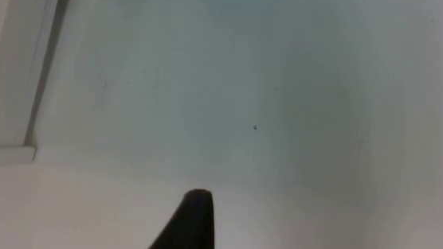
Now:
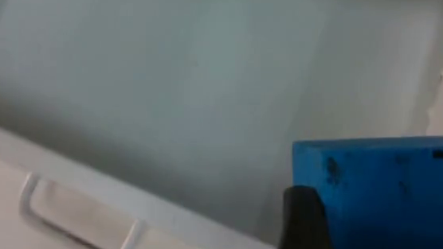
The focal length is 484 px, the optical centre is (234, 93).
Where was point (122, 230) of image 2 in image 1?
out of view
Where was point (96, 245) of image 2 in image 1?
out of view
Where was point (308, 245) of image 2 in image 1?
on the gripper
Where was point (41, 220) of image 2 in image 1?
out of view
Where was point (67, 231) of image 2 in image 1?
out of view
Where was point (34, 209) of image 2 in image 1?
out of view
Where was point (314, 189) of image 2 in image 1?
on the gripper
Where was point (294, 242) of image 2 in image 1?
on the gripper
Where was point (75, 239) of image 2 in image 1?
out of view
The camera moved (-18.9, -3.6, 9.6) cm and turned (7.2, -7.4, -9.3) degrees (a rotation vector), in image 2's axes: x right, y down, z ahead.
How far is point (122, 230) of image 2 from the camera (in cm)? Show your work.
In image 1: out of view, so can't triangulate
Depth ≈ 28.7 cm
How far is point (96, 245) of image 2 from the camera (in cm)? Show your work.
In image 1: out of view, so can't triangulate
Depth ≈ 28.5 cm
